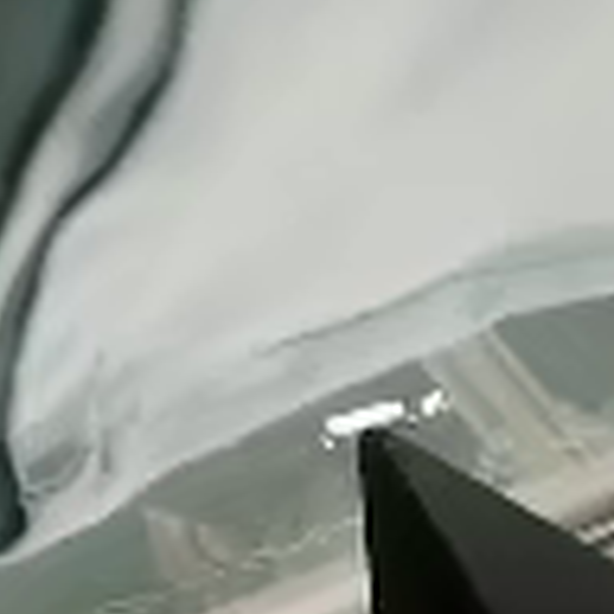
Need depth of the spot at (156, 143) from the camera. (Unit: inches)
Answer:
7.1 in.
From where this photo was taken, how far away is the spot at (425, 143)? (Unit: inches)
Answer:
8.8 in.
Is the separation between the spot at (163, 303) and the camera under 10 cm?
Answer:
Nope.
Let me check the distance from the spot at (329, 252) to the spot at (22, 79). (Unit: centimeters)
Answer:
8.4 cm.
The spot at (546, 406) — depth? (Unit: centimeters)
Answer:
36.5 cm.
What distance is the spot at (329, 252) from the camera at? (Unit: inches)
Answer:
9.1 in.
